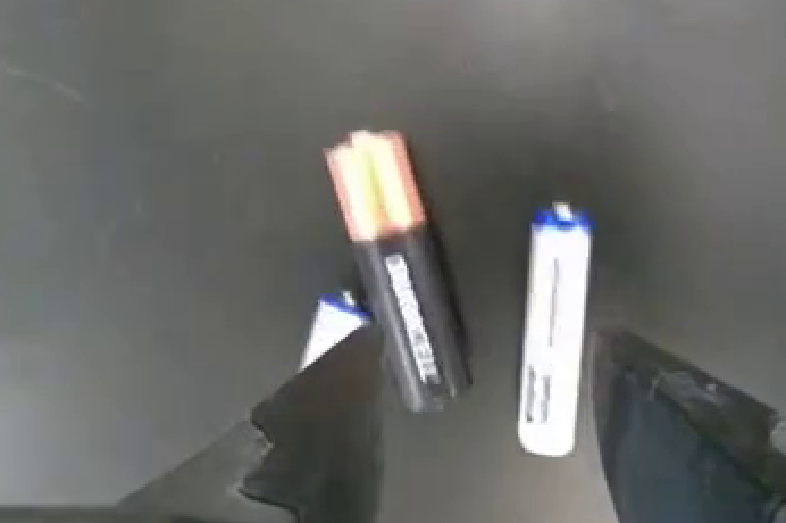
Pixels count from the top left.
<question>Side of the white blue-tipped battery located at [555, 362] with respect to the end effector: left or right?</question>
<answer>Right, I think.</answer>
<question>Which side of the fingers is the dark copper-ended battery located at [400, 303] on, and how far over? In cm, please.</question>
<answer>Something like 1.3 cm to the left.</answer>
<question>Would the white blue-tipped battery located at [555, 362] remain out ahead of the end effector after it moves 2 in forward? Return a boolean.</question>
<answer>False</answer>
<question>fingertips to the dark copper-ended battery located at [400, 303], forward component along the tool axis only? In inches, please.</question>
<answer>0.9 in or so.</answer>
